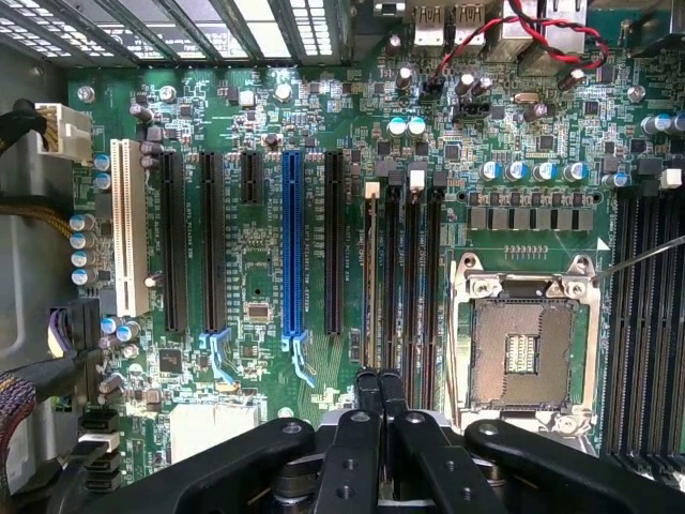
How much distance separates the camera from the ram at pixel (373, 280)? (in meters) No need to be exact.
0.21 meters
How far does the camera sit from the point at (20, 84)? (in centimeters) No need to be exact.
19 centimeters
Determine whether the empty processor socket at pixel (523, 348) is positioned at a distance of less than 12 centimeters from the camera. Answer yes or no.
no
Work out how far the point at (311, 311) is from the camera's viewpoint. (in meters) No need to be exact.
0.22 meters
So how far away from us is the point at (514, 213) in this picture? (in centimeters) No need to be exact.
20 centimeters
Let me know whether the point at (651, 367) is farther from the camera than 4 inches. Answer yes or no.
yes
